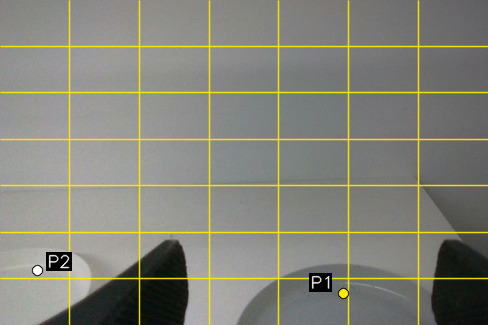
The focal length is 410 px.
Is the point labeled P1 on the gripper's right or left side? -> Right
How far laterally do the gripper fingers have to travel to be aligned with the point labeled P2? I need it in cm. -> Left: 28.1 cm
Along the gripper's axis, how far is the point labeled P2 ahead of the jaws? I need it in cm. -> 27.6 cm
